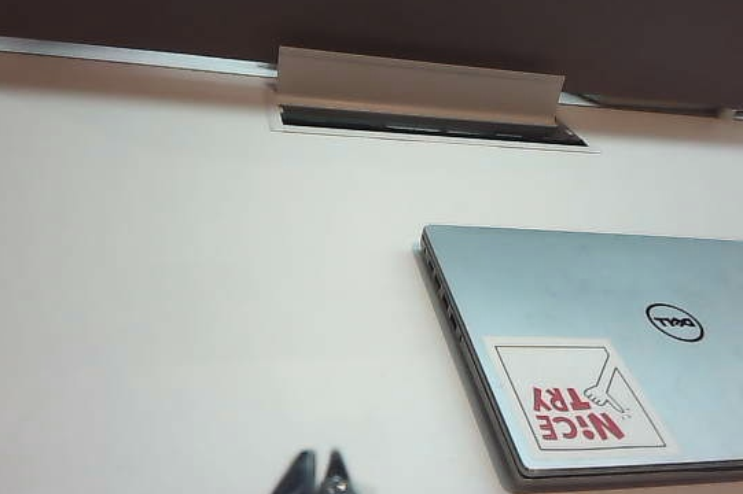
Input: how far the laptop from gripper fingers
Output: 35.7 cm, roughly.
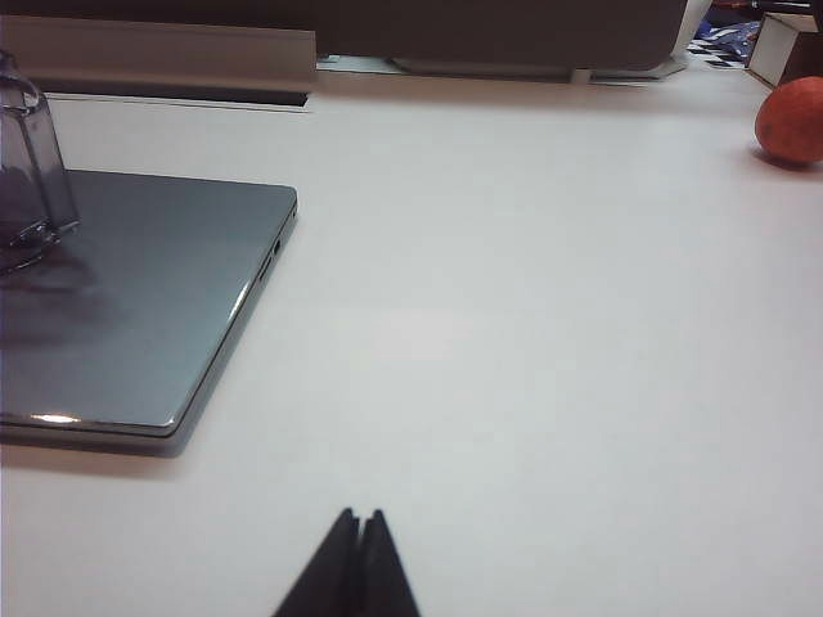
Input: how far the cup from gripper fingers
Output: 27.7 cm, roughly.
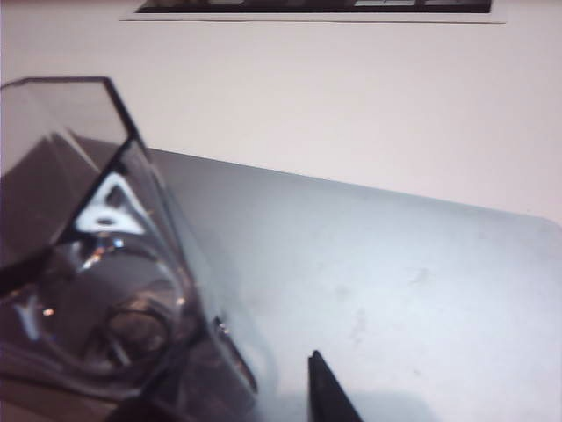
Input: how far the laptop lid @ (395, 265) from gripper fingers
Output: 9.8 cm, roughly.
